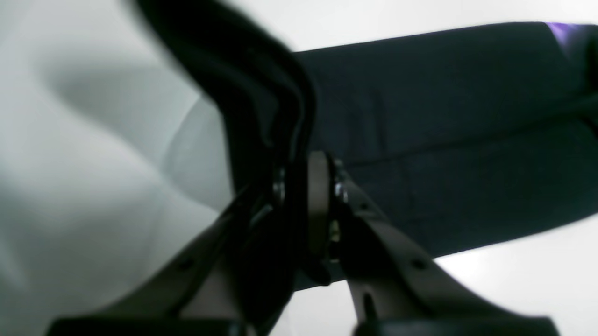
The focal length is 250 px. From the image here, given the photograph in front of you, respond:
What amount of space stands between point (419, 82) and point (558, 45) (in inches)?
5.44

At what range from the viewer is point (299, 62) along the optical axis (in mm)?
198

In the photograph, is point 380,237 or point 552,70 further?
point 552,70

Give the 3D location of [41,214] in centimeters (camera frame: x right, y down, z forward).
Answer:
(-18.9, 3.1, 17.9)

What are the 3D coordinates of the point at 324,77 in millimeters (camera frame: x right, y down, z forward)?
(16, -71, 193)

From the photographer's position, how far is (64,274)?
6.80 inches

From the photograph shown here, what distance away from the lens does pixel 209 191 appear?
18.5 centimetres

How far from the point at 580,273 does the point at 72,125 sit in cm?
40.3

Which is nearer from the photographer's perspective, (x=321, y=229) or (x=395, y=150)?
(x=321, y=229)

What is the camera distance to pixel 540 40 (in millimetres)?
220

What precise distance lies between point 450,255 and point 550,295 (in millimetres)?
80

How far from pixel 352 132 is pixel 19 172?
0.247 metres

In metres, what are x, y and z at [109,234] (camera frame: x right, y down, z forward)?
(-0.137, 0.045, 0.178)

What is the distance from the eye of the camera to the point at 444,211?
0.183 metres

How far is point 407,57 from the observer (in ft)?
0.697

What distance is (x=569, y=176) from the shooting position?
7.95 inches

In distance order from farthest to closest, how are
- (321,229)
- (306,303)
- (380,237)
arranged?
(306,303), (321,229), (380,237)

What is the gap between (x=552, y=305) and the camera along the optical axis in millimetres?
183

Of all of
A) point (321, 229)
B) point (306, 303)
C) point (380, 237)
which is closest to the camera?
point (380, 237)

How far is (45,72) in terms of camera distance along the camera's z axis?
198mm

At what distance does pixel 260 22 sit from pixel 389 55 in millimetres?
111

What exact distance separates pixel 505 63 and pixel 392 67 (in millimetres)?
100
